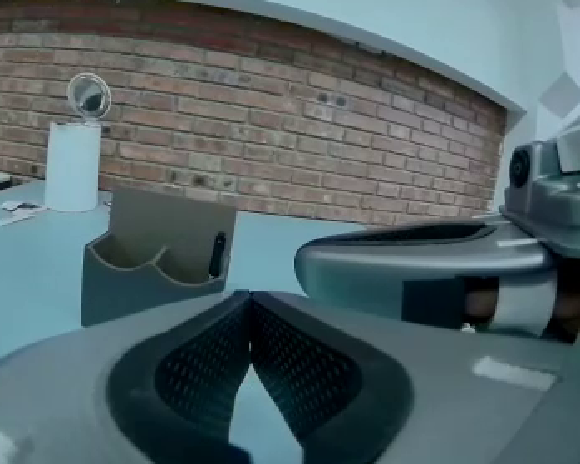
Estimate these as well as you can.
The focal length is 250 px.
Camera distance of the holder at 157,260? Answer in millimeters.
Answer: 246
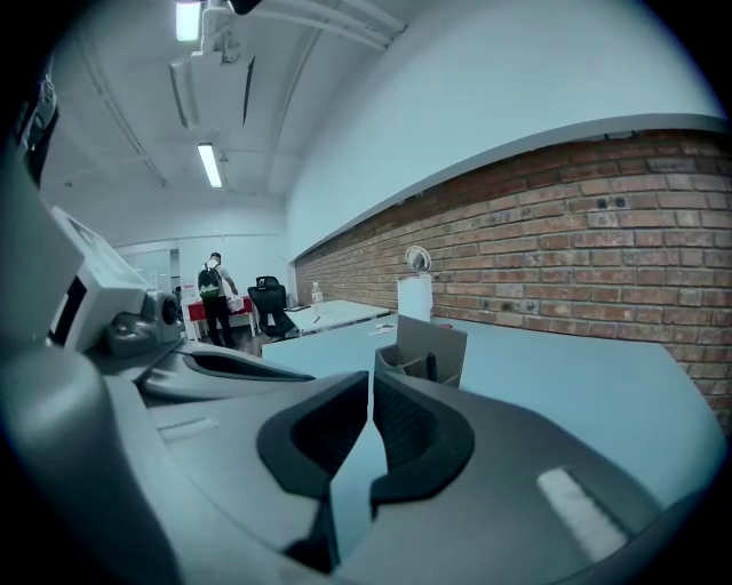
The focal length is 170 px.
Camera distance of the spot at pixel 357,187? Answer in millimeters.
Answer: 1101
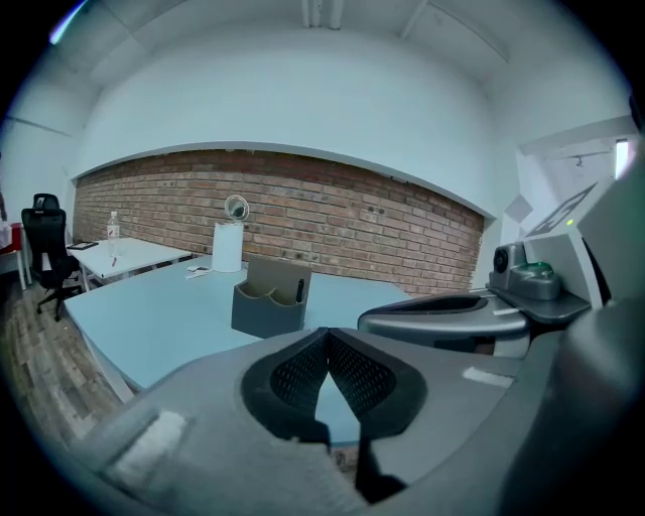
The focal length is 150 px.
Camera distance of the spot at pixel 403,237? Answer in millimeters.
Answer: 891
